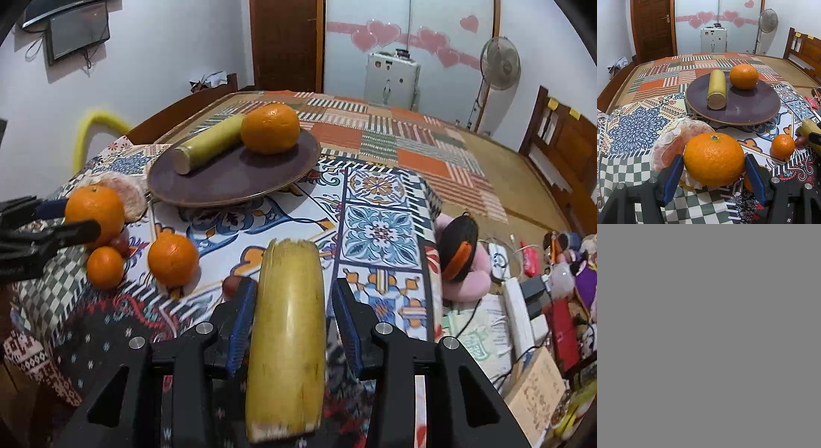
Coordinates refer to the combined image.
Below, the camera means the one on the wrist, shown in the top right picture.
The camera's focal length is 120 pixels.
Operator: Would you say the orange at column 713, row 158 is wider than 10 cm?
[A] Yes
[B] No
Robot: B
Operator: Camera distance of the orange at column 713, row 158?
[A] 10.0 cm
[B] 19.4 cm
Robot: A
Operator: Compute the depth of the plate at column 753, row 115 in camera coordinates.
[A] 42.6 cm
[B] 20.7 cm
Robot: B
